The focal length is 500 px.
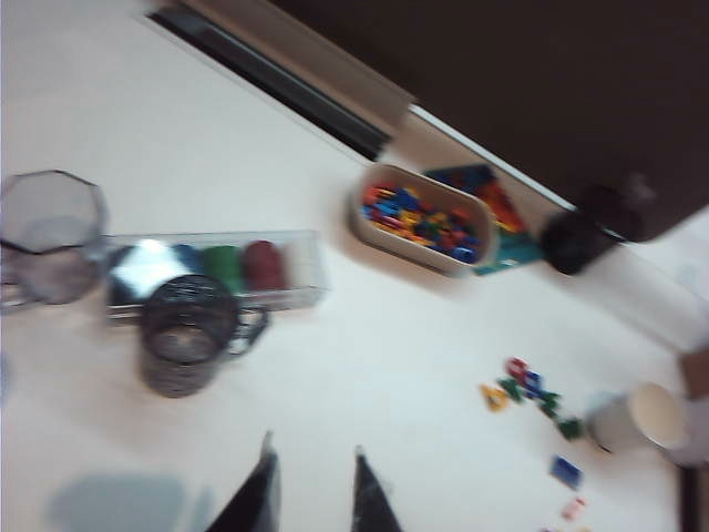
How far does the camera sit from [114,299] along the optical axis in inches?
17.28

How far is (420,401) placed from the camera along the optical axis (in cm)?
54.0

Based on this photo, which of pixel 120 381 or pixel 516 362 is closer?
pixel 120 381

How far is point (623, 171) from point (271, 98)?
0.49 meters

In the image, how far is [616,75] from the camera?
610mm

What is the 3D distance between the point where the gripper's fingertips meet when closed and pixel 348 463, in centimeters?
41.3

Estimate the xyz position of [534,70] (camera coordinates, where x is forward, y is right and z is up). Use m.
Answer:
(0.647, 0.222, 0.248)

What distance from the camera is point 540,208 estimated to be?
2.544ft

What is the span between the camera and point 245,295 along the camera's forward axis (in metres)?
0.49

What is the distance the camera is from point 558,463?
0.56 metres

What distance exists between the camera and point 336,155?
679 mm

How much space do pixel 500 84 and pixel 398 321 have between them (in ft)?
1.16

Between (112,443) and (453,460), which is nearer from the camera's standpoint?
(112,443)

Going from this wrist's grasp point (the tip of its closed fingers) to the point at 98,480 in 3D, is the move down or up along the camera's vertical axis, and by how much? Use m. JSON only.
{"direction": "down", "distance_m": 0.134}

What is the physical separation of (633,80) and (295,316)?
487mm

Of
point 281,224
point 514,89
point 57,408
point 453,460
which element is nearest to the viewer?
point 57,408

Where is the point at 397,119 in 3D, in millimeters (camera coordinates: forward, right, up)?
(733, 53, 211)

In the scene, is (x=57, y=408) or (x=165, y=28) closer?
(x=57, y=408)

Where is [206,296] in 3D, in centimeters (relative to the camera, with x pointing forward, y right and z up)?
(41.7, -12.8, -2.6)

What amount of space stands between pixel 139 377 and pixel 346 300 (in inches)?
8.83

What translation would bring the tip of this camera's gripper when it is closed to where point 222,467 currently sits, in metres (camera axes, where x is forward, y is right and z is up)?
(0.343, -0.111, -0.139)

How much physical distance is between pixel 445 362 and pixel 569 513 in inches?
7.88

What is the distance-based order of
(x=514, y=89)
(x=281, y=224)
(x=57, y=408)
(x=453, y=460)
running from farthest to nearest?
(x=514, y=89)
(x=281, y=224)
(x=453, y=460)
(x=57, y=408)

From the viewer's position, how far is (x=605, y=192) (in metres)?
0.69

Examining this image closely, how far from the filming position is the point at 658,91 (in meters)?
0.60

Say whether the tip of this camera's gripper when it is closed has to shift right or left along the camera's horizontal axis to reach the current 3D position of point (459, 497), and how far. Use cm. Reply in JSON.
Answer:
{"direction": "right", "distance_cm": 10.7}

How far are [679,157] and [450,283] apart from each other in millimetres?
336
